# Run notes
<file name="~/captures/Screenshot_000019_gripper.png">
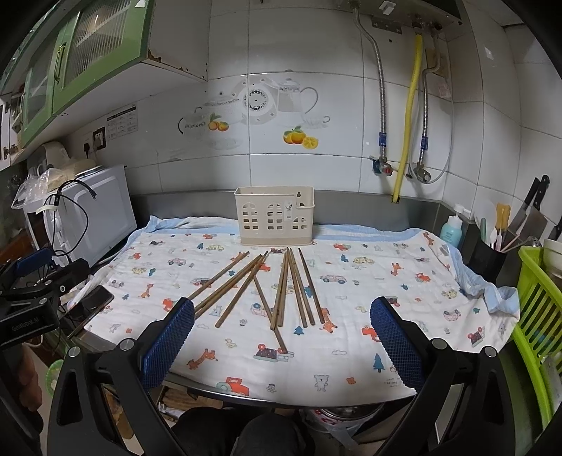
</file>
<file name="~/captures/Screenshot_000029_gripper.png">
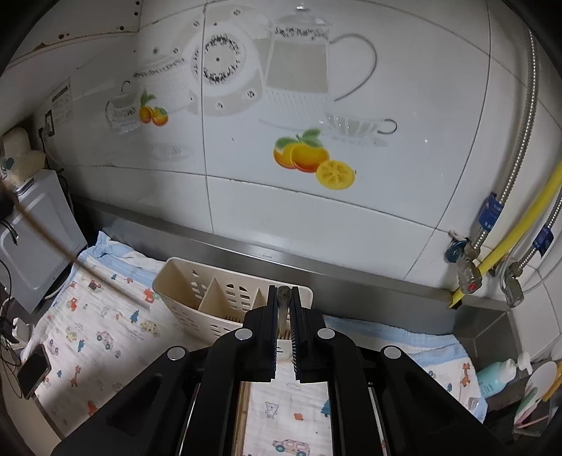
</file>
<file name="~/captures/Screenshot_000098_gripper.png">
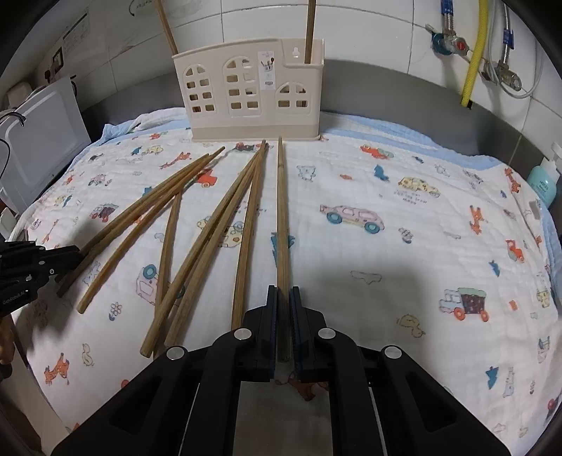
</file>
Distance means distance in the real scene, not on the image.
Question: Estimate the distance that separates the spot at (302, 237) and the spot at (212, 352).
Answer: 0.112 m.

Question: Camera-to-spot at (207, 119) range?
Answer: 0.258 m.

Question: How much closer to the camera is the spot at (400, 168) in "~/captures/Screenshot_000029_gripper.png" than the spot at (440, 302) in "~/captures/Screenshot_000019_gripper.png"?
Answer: 0.140 m.

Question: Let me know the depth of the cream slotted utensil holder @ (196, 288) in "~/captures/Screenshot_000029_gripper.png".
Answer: 0.307 m.

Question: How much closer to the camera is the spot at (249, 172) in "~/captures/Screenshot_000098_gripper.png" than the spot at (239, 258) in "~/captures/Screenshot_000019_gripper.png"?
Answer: 0.301 m.

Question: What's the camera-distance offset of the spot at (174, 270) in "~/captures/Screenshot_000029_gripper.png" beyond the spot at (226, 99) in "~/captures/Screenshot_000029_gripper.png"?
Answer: 0.063 m.

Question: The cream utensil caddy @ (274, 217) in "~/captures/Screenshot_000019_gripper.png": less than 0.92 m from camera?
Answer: Yes.

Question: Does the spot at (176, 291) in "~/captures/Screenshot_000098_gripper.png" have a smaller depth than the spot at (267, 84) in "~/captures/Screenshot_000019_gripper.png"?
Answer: Yes.

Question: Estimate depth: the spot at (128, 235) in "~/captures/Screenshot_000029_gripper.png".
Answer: 0.408 m.

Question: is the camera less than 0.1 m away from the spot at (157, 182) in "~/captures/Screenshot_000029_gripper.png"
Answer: No.

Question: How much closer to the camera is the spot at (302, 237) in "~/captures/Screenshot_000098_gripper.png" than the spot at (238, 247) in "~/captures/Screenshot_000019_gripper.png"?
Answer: 0.403 m.

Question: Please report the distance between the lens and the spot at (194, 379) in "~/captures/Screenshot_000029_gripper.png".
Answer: 0.060 m.

